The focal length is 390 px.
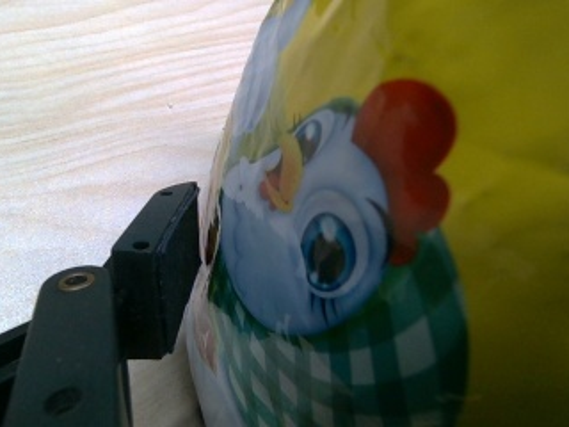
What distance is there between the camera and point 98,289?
6.7cm

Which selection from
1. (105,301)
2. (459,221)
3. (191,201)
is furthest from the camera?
(191,201)

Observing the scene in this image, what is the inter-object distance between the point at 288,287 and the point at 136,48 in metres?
0.165

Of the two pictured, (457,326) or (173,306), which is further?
(173,306)

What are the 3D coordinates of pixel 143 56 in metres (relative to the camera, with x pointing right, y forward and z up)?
(-0.067, 0.180, 0.075)

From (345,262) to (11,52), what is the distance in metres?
0.170

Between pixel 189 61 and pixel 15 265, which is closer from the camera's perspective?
pixel 15 265

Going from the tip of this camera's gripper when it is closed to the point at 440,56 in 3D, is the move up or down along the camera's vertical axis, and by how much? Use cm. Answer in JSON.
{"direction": "up", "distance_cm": 2.0}

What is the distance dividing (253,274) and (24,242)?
3.28 inches

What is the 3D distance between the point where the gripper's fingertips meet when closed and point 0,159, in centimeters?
10.3

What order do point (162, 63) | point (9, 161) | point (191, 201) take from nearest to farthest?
point (191, 201) < point (9, 161) < point (162, 63)

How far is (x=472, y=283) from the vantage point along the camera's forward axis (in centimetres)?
4.4

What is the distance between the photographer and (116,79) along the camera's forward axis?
0.165 meters

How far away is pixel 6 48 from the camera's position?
5.98 inches

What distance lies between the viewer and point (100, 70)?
0.540 feet

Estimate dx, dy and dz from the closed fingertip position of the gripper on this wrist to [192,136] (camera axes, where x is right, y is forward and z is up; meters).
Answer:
(-0.045, 0.051, 0.035)

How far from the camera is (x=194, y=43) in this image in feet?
0.659

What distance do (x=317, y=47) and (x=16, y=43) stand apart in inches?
6.16

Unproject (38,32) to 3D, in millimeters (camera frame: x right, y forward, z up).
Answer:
(-107, 163, 79)

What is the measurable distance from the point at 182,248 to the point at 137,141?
0.084m

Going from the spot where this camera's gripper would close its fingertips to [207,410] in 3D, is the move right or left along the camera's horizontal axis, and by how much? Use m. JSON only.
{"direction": "left", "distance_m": 0.026}

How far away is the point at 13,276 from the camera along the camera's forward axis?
0.106 meters

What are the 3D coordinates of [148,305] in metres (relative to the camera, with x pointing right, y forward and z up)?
(-0.026, 0.071, -0.017)

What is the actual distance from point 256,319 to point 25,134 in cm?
11.7

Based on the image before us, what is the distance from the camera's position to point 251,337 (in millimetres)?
72

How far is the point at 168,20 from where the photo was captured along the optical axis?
20.4 centimetres
